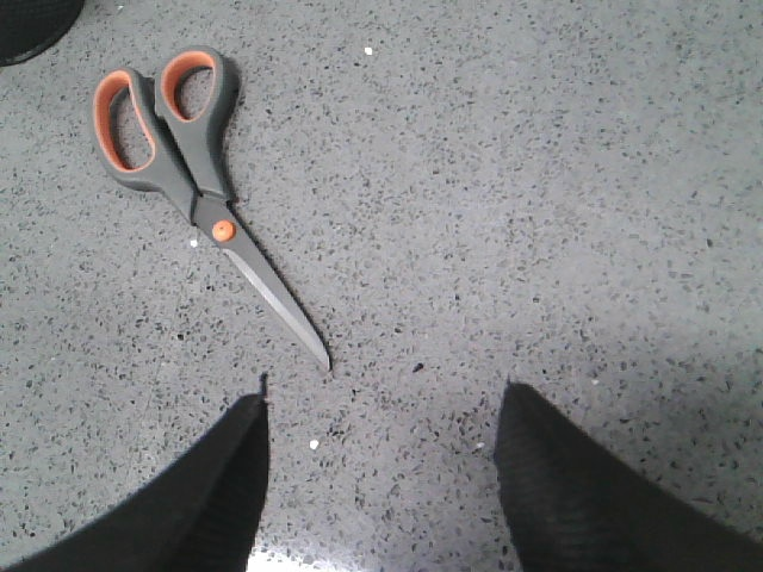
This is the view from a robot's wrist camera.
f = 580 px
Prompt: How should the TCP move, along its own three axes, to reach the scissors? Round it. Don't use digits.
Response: left: nine centimetres; up: two centimetres; forward: eighteen centimetres

